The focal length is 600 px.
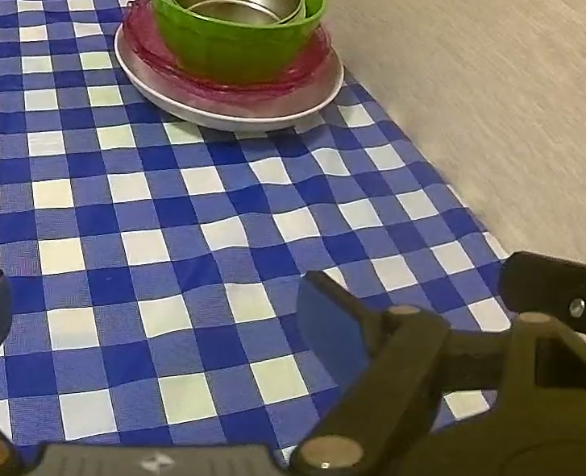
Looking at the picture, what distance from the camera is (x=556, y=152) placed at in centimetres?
41.3

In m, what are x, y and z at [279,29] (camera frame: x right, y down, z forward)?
(-0.007, -0.154, 0.429)

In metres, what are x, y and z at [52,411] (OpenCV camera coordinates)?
(-0.123, 0.098, 0.296)

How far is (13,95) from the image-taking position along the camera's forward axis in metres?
0.455

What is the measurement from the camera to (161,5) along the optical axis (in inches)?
16.65

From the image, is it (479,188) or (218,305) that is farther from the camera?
(479,188)

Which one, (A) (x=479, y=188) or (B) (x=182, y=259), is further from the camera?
(A) (x=479, y=188)

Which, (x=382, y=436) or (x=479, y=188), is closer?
(x=382, y=436)

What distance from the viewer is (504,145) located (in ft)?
1.498

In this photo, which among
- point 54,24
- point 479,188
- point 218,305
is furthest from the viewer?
point 54,24

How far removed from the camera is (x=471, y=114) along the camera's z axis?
479 mm

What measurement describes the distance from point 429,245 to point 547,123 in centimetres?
12.7

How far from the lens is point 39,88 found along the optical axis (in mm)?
467

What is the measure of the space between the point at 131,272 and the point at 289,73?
0.717 ft

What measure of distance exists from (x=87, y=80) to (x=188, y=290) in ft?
0.771

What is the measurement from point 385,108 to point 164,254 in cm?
28.6

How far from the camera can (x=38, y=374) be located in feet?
1.006

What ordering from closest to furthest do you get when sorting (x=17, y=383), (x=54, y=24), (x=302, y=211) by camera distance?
(x=17, y=383)
(x=302, y=211)
(x=54, y=24)

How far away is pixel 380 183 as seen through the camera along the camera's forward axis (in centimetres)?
48.9

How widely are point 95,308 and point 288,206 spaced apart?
165 millimetres

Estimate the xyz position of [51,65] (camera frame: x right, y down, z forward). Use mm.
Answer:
(-216, -154, 494)

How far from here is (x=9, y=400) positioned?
0.957 feet

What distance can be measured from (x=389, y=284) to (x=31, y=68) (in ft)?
1.174
